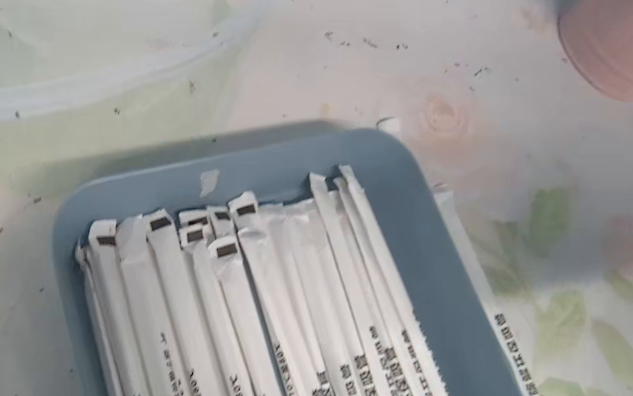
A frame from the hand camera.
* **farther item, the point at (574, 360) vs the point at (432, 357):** point at (574, 360)
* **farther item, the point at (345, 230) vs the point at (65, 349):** point at (345, 230)
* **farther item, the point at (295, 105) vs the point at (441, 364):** point at (295, 105)
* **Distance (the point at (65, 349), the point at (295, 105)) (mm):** 184
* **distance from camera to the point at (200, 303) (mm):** 218
